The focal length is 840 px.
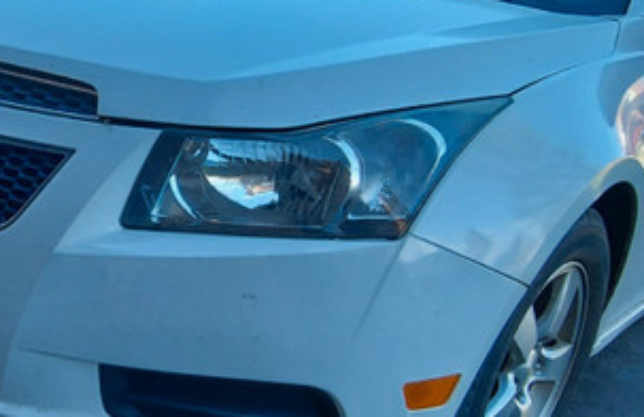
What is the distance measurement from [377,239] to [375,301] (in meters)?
0.11

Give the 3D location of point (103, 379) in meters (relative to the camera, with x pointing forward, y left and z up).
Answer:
(1.51, 0.40, -0.31)

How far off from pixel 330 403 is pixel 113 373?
395 mm

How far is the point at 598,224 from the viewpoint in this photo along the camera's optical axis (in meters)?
2.01

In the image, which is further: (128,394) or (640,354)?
(640,354)

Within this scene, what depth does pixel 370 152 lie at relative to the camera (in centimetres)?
150

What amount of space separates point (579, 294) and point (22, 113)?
4.66 ft

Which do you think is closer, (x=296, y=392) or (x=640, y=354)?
(x=296, y=392)

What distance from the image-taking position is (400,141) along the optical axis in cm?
153

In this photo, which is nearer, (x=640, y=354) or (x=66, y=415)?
(x=66, y=415)

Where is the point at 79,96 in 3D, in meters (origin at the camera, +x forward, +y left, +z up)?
(1.50, 0.44, 0.20)

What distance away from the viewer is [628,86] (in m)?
2.06

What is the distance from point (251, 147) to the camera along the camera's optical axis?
4.84ft

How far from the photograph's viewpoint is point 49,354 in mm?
1483

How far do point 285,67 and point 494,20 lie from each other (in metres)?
0.66

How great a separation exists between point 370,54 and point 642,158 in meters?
0.88

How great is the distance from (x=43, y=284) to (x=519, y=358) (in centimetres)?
116

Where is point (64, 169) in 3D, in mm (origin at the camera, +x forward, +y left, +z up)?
(1457, 453, 70)

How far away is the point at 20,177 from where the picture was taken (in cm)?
149

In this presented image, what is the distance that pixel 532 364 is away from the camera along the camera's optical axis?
7.05 feet

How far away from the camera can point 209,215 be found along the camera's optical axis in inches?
57.2
